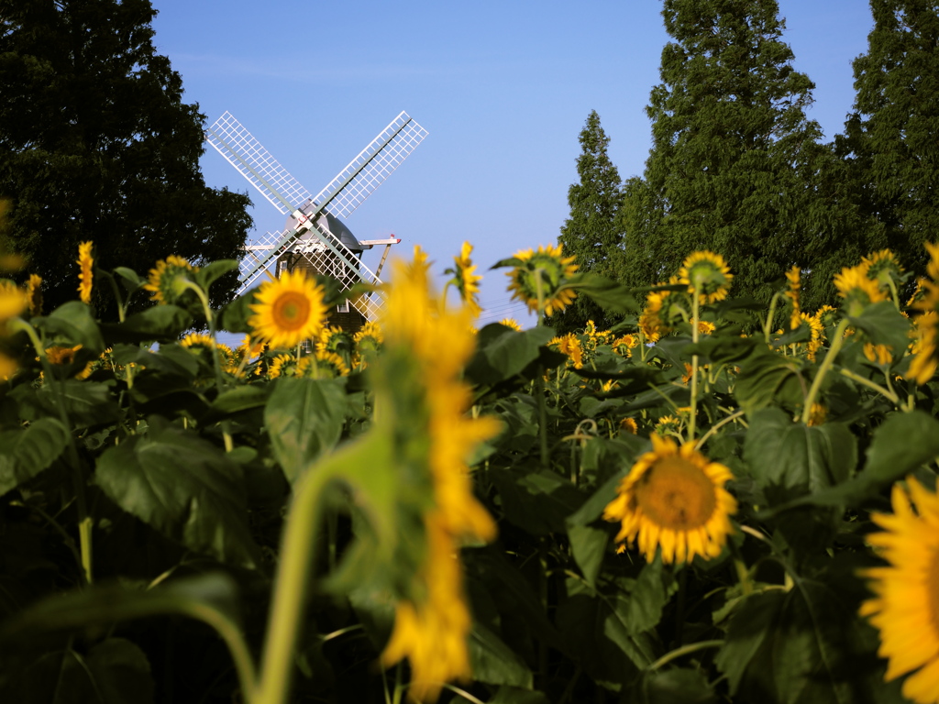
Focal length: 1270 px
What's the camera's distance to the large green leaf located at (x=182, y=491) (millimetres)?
1936 mm
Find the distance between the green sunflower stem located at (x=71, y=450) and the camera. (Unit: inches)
85.2 in
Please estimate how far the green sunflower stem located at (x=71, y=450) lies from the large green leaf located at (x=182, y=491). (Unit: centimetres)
33.4 cm
